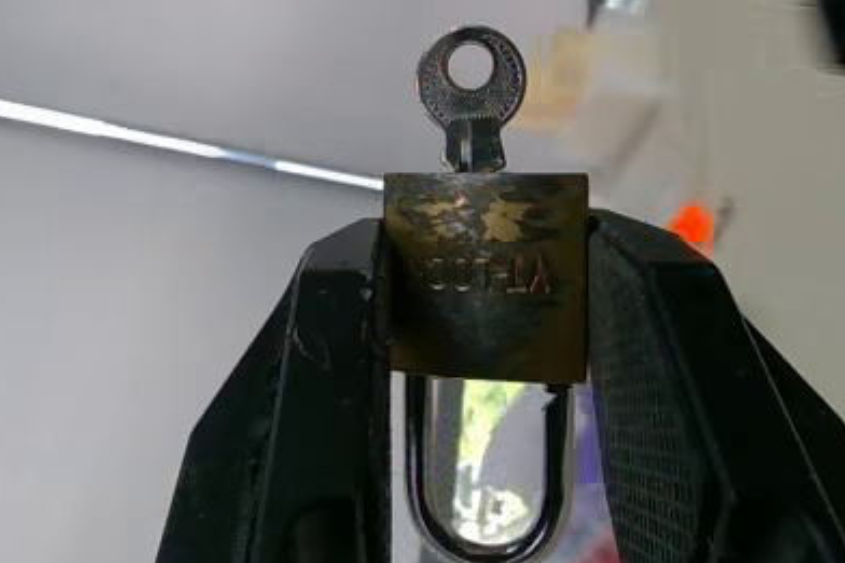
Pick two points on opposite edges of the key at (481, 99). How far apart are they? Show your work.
Physical size ≈ 1.2 cm
Opposite edges: (421, 99), (522, 99)
Apparent size = 522 - 421 = 101 px
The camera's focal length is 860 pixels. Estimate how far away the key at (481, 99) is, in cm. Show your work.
Distance = focal length · physical size / apparent size = 860 · 1.2 / 101 = 10.2 cm
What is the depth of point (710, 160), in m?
0.518
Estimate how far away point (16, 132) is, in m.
0.991
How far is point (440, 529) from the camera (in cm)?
10.4
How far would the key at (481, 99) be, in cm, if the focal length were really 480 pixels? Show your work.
Distance = focal length · physical size / apparent size = 480 · 1.2 / 101 = 5.7 cm
